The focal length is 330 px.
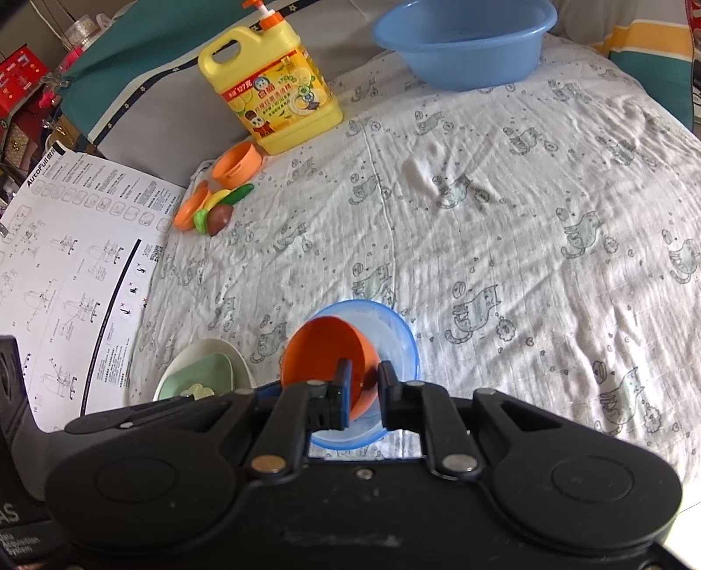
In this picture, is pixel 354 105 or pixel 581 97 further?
pixel 354 105

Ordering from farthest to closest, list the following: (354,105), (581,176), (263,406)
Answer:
(354,105) > (581,176) > (263,406)

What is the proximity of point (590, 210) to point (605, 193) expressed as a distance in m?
0.027

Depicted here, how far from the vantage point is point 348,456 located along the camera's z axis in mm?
219

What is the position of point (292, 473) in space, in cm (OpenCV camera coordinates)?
(-1.3, 3.4, 5.3)

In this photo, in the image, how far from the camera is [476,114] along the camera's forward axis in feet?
1.125

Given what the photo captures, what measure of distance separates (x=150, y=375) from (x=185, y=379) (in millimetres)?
126

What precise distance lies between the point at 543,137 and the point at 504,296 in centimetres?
19.7

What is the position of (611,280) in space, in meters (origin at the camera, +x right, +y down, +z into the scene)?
(0.184, -0.007, 0.190)

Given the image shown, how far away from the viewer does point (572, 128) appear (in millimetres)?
270

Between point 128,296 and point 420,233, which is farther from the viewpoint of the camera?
point 128,296

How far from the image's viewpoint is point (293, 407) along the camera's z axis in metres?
0.079

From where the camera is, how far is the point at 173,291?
0.452m

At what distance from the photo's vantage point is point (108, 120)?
53.9cm

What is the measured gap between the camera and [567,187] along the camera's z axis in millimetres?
244

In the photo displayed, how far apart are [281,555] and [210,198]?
547 mm

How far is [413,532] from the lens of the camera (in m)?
0.040

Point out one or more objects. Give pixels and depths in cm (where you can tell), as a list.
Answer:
- blue bowl [396,337]
- orange bowl [324,355]: 16.8 cm
- printed sheet [65,262]
